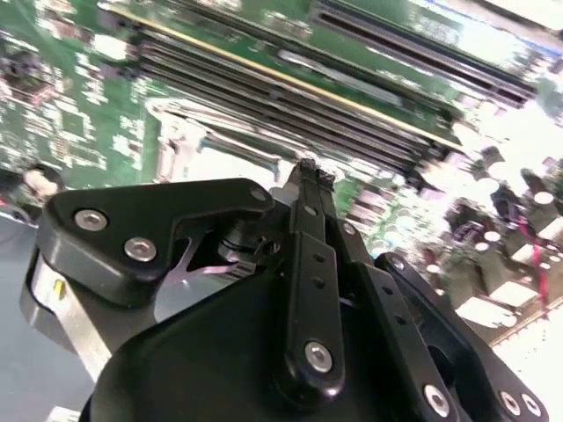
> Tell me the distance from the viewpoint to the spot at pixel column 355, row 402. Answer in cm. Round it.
7 cm
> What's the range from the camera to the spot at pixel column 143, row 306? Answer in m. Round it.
0.07 m
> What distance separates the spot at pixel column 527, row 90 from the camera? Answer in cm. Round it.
13 cm
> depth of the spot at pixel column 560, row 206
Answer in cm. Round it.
16 cm
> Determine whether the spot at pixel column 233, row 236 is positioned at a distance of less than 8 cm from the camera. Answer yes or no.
no
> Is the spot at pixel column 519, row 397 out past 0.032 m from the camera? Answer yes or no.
yes
